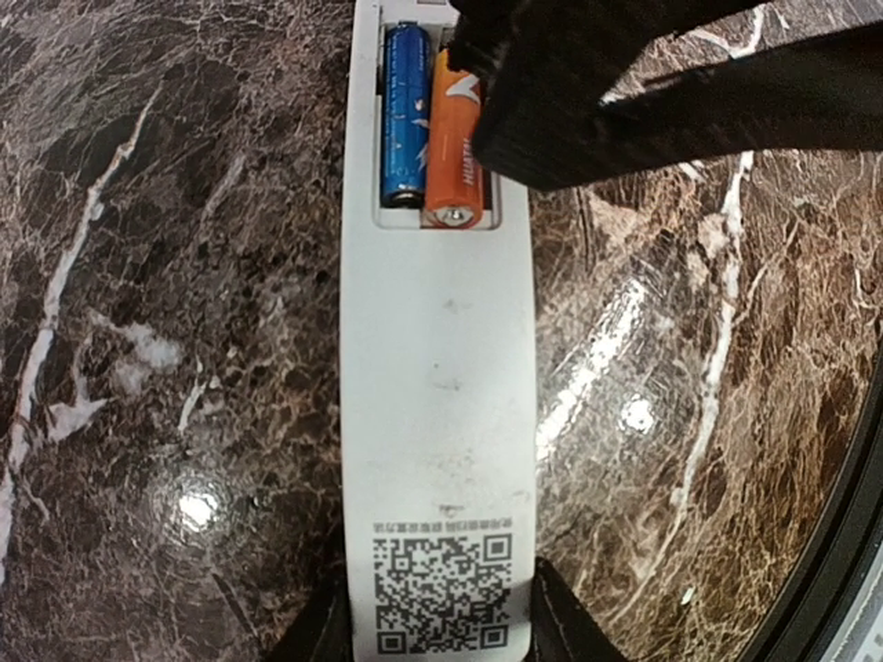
### What horizontal-and-vertical displacement aligns the gripper with the orange battery at pixel column 455, row 182? No need to be exact. Write numbers in words.
right zero centimetres; up eight centimetres

### What is the full left/right, up/down, forward/back move of the jaws toward the blue battery at pixel column 406, row 58? No need to be exact. Write numbers in words.
left one centimetre; up ten centimetres; forward four centimetres

### How far to go forward till I'm level with the orange battery at pixel column 455, row 182? No need to be exact. Write numbers in words.
two centimetres

